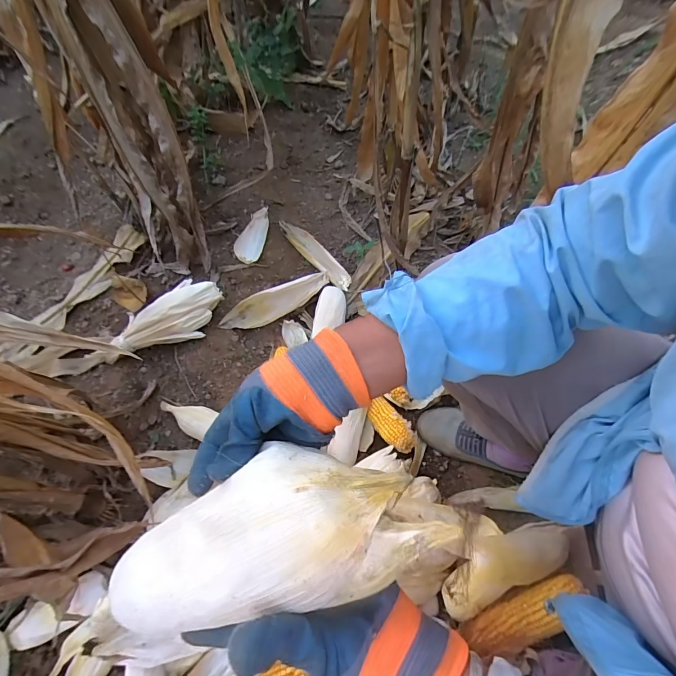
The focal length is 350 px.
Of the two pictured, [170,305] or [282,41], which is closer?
[170,305]

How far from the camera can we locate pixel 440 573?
0.551m

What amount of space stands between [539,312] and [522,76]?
446 mm

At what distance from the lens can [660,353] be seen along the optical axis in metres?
0.345

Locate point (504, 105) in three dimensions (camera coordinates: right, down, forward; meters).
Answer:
(0.260, -0.363, 0.550)

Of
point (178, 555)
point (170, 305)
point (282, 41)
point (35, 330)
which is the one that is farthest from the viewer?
point (282, 41)

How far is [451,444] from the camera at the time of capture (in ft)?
2.106

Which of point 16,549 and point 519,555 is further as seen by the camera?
point 519,555

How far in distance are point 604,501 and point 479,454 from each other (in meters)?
0.272

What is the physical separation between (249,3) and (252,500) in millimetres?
1741

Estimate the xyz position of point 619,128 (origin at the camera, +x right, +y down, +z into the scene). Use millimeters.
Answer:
(301, -224, 377)

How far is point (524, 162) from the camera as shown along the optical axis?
72.8cm

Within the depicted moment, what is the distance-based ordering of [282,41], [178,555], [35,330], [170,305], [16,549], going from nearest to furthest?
1. [178,555]
2. [35,330]
3. [16,549]
4. [170,305]
5. [282,41]

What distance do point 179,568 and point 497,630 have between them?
19.13 inches

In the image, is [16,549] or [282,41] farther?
[282,41]

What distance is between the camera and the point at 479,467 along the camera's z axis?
64.8cm

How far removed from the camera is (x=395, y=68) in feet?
2.410

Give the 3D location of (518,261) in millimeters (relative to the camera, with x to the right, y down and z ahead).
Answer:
(141, -59, 275)

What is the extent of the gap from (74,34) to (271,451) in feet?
2.421

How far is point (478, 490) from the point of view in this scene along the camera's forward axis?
621 mm

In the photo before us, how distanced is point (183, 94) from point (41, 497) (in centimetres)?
89.2

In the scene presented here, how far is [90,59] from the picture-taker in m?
0.600

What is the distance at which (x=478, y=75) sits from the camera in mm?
1174
